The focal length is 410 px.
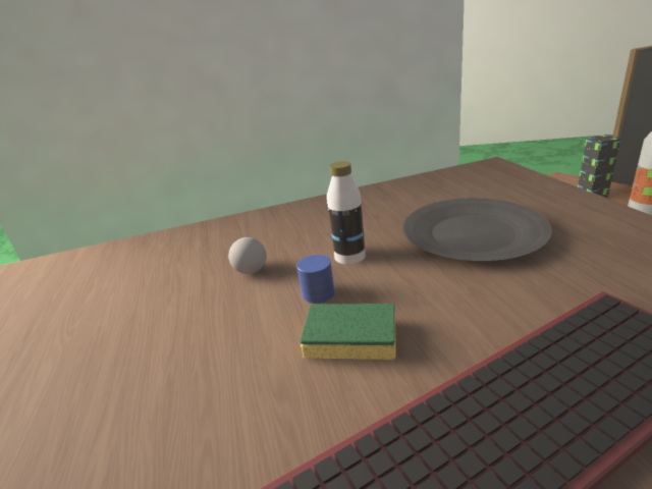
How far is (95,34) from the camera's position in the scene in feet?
2.67

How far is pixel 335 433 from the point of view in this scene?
37.0 cm

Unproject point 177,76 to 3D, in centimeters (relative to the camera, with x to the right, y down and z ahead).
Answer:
(-32.1, -36.3, 88.4)

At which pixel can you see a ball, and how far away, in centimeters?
(247, 255), 60.2 centimeters

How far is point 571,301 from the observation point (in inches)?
19.25

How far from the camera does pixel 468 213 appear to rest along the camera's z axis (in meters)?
0.71

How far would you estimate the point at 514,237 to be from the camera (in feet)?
2.05

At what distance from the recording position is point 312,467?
1.083ft

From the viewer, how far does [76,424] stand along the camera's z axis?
416 mm

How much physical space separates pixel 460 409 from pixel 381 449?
79 millimetres

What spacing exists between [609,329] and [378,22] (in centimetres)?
81.8

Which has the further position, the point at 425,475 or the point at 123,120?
the point at 123,120

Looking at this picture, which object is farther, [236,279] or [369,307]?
[236,279]

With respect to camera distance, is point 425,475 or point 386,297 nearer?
point 425,475

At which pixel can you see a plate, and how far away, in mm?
(477, 229), 663 mm

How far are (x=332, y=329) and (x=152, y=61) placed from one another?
73.0 cm

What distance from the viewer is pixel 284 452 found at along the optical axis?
0.36 m

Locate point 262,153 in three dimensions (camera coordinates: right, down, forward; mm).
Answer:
(-156, -224, 1004)

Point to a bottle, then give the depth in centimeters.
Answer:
(345, 215), 58.7 centimeters

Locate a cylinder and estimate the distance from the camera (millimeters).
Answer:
(316, 278), 528 millimeters

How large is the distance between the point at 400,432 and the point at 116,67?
0.88m
